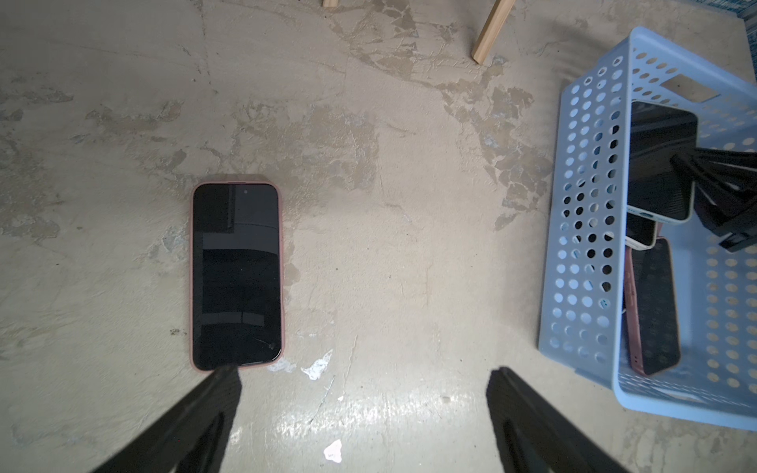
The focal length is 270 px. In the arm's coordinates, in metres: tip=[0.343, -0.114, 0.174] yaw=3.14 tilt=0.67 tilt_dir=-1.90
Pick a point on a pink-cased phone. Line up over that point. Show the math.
Pink-cased phone: pixel (272, 184)
Where the gripper would land: (326, 317)
Offset right in the image ≈ -0.051 m
Offset up in the image ≈ 0.111 m
Image right, in the arm's axes = (cos(yaw), sin(yaw)) = (cos(3.14), sin(3.14)) = (-1.000, 0.002)
Image up, in the arm's axes = (-sin(yaw), cos(yaw)) = (-0.002, -1.000)
Move = offset right × image right + offset up × image up = -0.051 × (-1.000, 0.002) + 0.111 × (-0.002, -1.000) = (0.051, -0.111) m
Target = tip + move = (0.343, -0.114) + (0.051, -0.111) = (0.394, -0.225) m
Distance to move = √(0.051² + (-0.111)²) = 0.122 m
Already lined up (within 0.02 m)? 0.122 ≥ 0.02, so no
